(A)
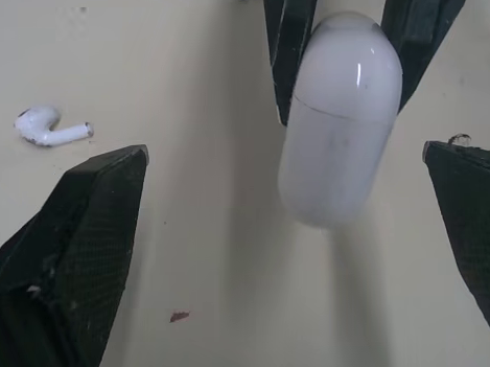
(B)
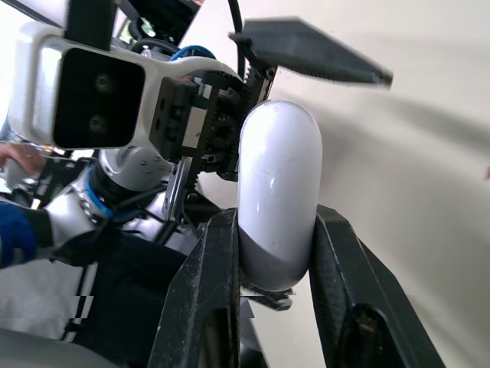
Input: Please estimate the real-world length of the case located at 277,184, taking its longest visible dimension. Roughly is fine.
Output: That's around 5 cm.
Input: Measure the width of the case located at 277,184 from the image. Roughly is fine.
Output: It's about 2 cm across.
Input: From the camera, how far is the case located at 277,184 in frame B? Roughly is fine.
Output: 7 cm or so.
